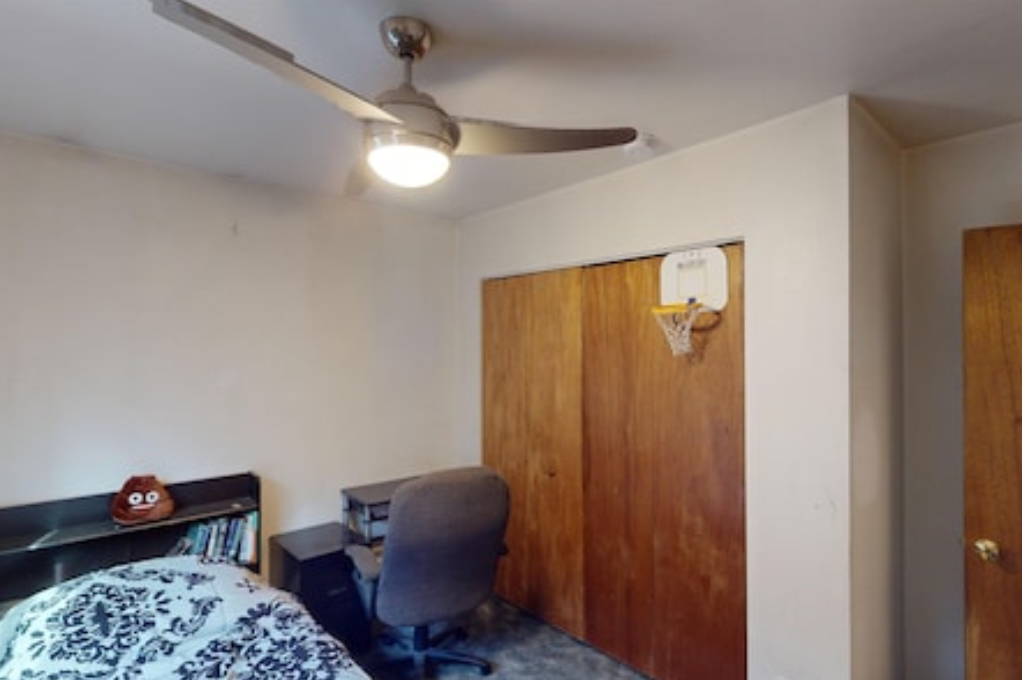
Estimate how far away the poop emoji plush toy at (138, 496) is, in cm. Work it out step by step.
Endpoints: (111, 503), (174, 503)
Physical size ≈ 27.4 cm
Size in pixels = 174 - 111 = 63 px
Focal length ≈ 560 px
Distance from the camera = focal length · physical size / size in pixels = 560 · 27.4 / 63 = 243.6 cm
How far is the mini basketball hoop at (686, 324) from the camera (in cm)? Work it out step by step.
Endpoints: (652, 311), (721, 311)
Physical size ≈ 29.4 cm
Size in pixels = 721 - 652 = 69 px
Distance from the camera = focal length · physical size / size in pixels = 560 · 29.4 / 69 = 238.6 cm
